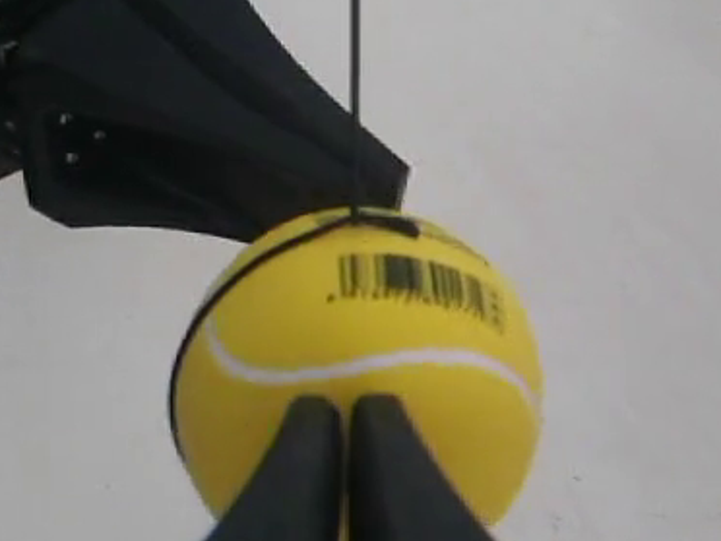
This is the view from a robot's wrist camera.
Input: In this picture, how far from the camera is the point at (444, 431)?
[1] 12.1 cm
[2] 20.5 cm
Output: 1
Input: The point at (533, 278) and the point at (564, 452): distance?
[1] 3.5 cm
[2] 7.8 cm
[3] 11.5 cm
[4] 5.2 cm
Output: 3
Input: Please compute the straight-line distance between the point at (90, 171) and the point at (446, 57).
[1] 16.6 cm
[2] 53.2 cm
[3] 36.1 cm
[4] 24.4 cm
Output: 2
Input: Work out how far the point at (564, 452) is from the camera's viewpoint.
[1] 25.1 cm
[2] 39.5 cm
Output: 2
Input: Which is the more faraway one, the point at (90, 171) or the point at (221, 353)?
[1] the point at (90, 171)
[2] the point at (221, 353)
Output: 1
Input: How far does the camera sit from the point at (446, 57)?
[1] 270.0 cm
[2] 69.7 cm
[3] 137.2 cm
Output: 2
